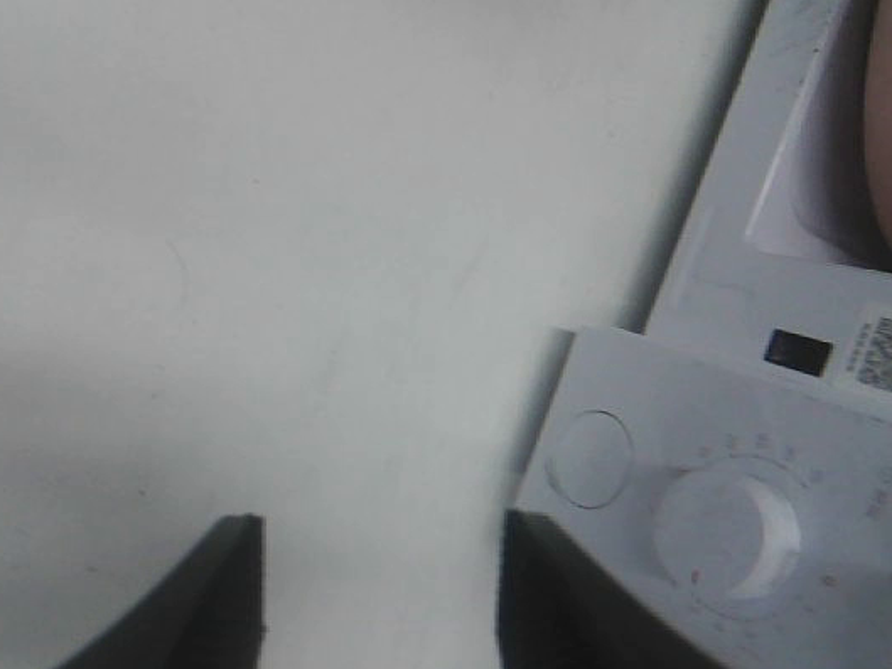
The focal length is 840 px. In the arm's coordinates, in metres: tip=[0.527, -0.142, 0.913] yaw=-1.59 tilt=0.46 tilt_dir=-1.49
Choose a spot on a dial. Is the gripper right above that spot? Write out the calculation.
Dial: pixel (729, 533)
Going straight down, the gripper lands at: (134, 310)
Gap right in the picture ~ 0.139 m
Gap up in the picture ~ -0.055 m
Picture right, in the arm's axes = (cos(yaw), sin(yaw)) = (cos(-1.59), sin(-1.59)) = (-0.019, -1.000)
Picture up, in the arm's axes = (-sin(yaw), cos(yaw)) = (1.000, -0.019)
Move = gap right * picture right + gap up * picture up = 0.139 * (-0.019, -1.000) + (-0.055) * (1.000, -0.019) = (-0.058, -0.138) m
Target = tip + move = (0.527, -0.142) + (-0.058, -0.138) = (0.469, -0.280) m
Length of the move = sqrt((-0.058)**2 + (-0.138)**2) = 0.150 m
Lined up (within 0.02 m)? 0.150 >= 0.02, so no
